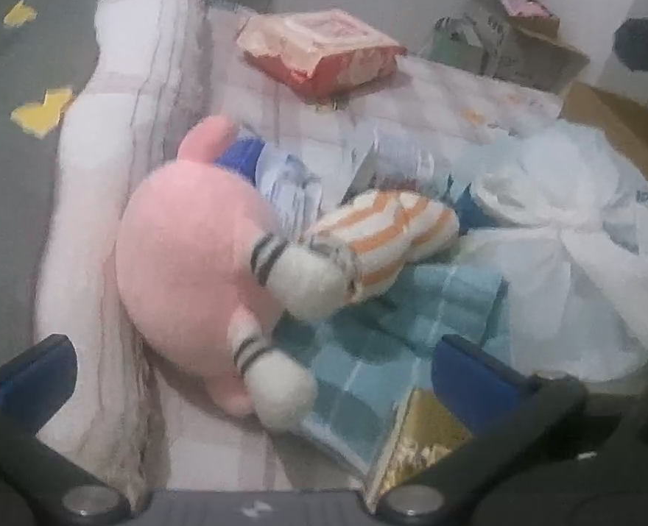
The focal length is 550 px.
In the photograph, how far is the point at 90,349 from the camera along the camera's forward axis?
0.678 feet

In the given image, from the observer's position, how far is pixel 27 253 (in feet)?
0.712

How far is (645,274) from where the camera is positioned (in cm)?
28.6

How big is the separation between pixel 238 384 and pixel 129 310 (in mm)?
61

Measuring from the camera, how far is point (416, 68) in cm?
71.3

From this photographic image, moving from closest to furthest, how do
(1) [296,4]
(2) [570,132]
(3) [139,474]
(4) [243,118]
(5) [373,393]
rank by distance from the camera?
1. (3) [139,474]
2. (5) [373,393]
3. (2) [570,132]
4. (4) [243,118]
5. (1) [296,4]

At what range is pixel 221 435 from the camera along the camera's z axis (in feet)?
0.841

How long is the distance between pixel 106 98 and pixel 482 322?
27.9 centimetres

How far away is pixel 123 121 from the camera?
0.324 metres

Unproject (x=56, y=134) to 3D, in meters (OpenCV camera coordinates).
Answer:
(-0.160, -0.076, 0.297)

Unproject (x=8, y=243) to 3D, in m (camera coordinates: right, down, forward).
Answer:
(-0.141, -0.006, 0.218)

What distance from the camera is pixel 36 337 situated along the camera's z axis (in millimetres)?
192

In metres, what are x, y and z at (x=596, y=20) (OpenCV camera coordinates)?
(0.997, -0.827, 1.647)

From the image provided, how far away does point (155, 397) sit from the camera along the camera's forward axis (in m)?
0.256

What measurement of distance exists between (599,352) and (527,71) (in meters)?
1.752

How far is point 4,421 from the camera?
0.073 metres

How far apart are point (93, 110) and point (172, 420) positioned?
204mm

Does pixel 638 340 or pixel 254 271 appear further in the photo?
pixel 638 340

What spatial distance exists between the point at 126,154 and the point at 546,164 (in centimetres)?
28.1

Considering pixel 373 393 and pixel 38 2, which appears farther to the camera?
pixel 38 2

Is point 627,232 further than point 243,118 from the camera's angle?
No

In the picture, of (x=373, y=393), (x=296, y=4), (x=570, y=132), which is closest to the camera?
(x=373, y=393)
